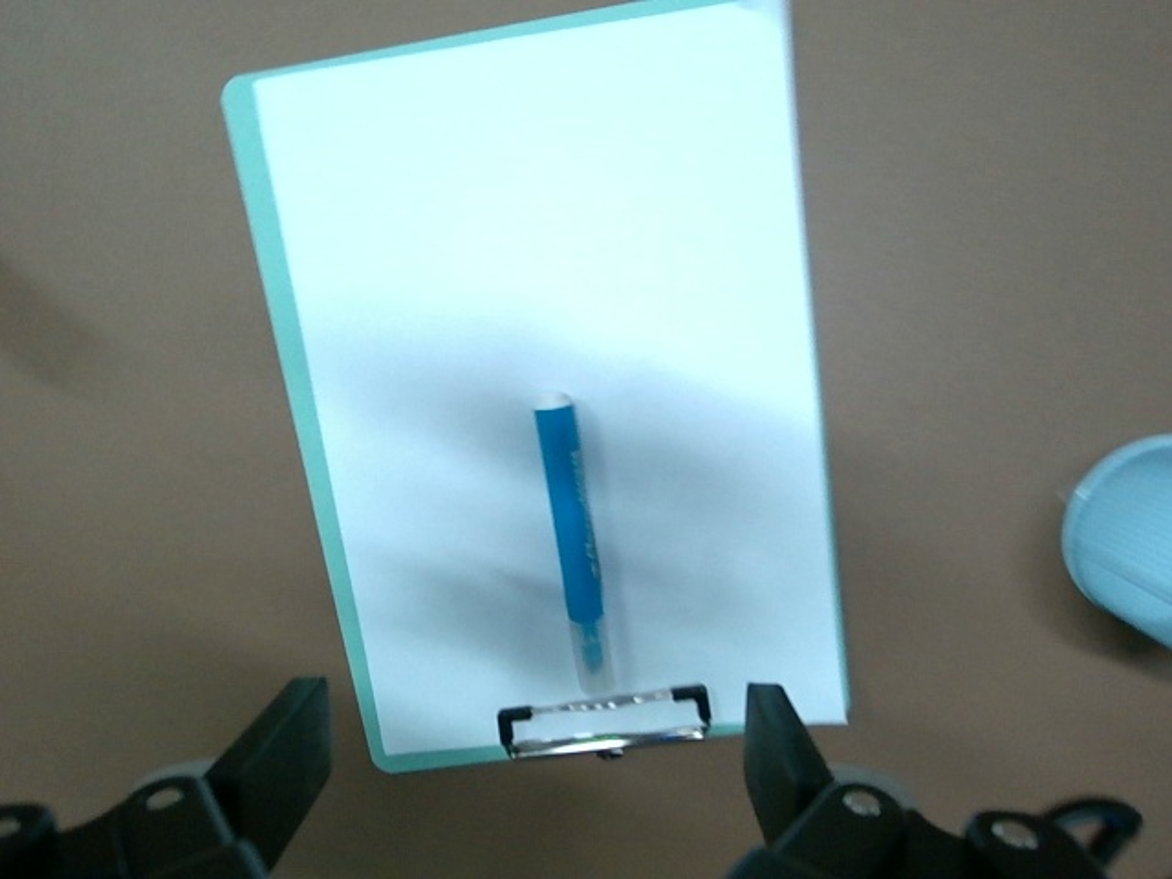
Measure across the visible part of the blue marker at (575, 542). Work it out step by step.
Actual size ≈ 13.4 cm
Endpoints: (551, 393), (600, 690)
Size in pixels = √((600 - 551)² + (690 - 393)²) = 301 px
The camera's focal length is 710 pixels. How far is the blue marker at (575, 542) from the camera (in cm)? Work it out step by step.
Depth = focal length · actual size / size in pixels = 710 · 13.4 / 301 = 31.6 cm
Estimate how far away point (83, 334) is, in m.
0.302
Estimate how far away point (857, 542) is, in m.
0.306
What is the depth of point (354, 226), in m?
0.290
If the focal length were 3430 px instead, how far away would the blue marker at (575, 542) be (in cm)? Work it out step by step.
Depth = focal length · actual size / size in pixels = 3430 · 13.4 / 301 = 152.7 cm
